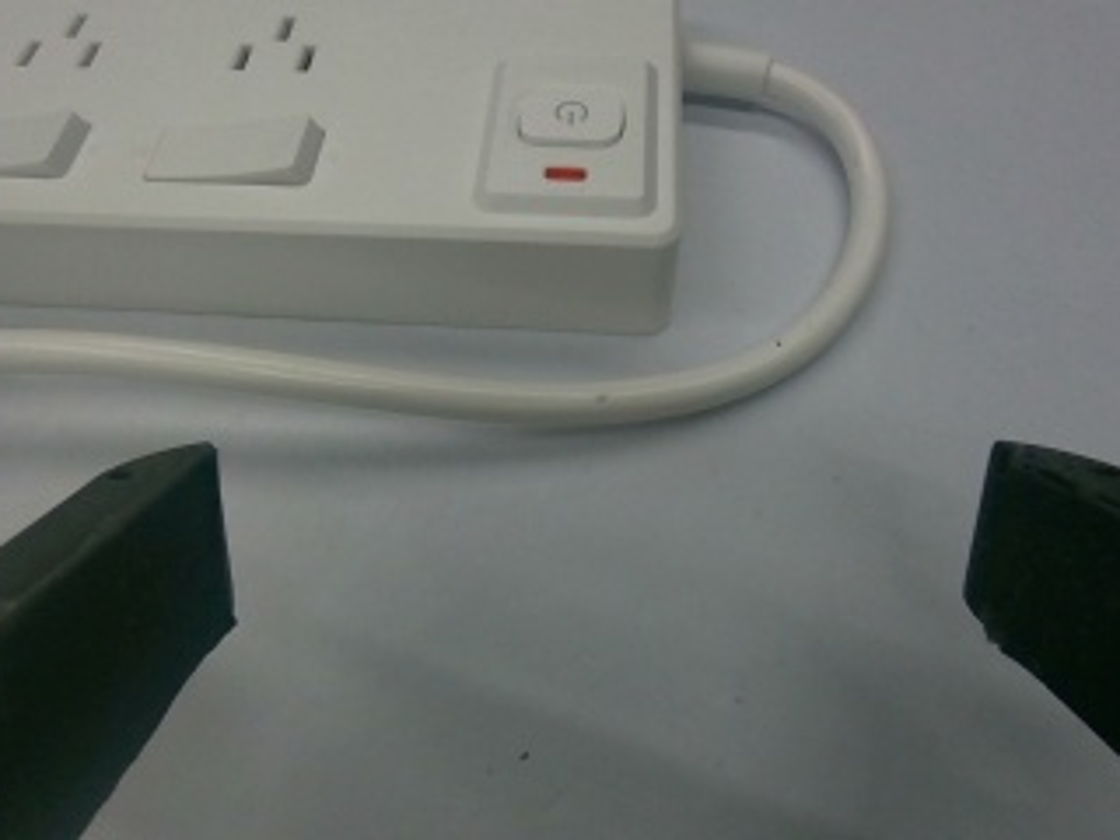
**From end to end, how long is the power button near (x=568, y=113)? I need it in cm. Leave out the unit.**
1.8

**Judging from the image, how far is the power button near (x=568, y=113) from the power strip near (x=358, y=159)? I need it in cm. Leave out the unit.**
3.7

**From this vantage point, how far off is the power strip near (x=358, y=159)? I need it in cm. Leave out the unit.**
13.3

